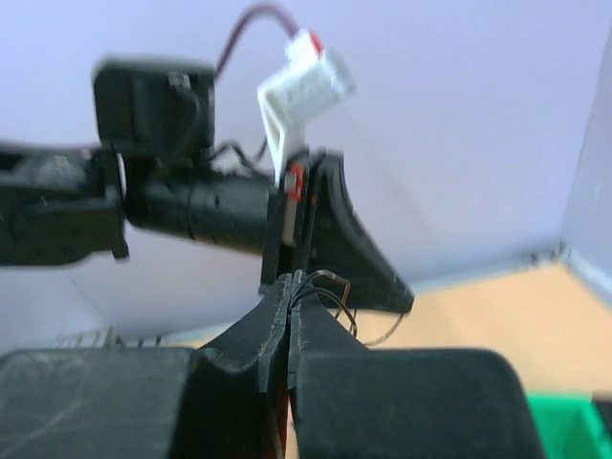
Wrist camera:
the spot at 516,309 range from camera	50.8 centimeters
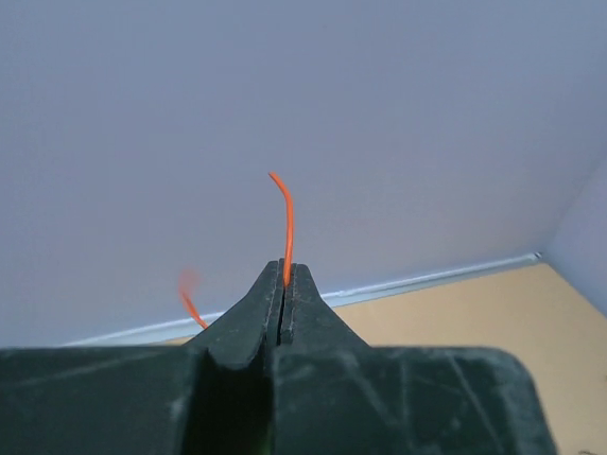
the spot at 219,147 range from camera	55.4 centimeters
